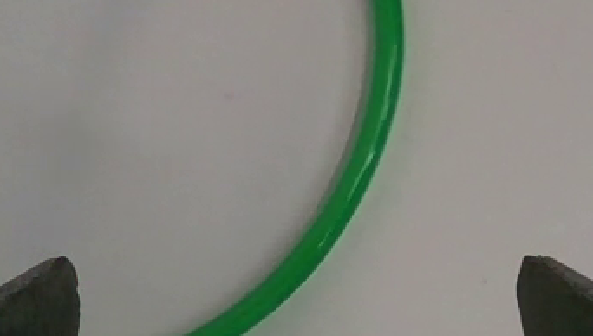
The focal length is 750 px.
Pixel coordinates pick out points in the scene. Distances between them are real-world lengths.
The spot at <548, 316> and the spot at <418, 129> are 17 cm apart.
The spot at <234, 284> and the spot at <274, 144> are 6 cm apart.
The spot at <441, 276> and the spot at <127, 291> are 13 cm apart.
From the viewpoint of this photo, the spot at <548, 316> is 13 cm away.
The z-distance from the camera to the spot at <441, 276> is 29 cm.
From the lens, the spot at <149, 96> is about 33 cm away.
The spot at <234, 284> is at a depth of 31 cm.
